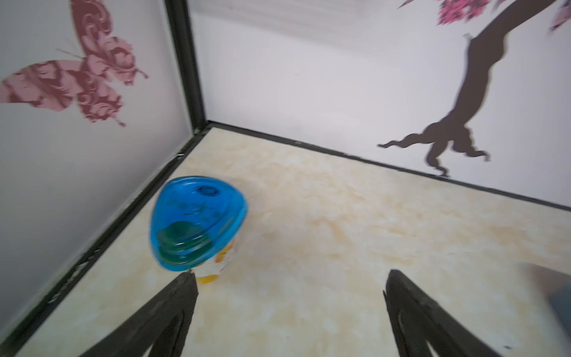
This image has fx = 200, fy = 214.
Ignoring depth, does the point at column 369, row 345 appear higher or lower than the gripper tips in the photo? lower
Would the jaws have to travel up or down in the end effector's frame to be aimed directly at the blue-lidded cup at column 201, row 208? down
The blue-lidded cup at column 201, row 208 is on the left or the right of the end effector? left
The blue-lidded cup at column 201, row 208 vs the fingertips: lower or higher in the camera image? higher
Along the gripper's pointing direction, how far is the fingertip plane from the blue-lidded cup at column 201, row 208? 0.099 m
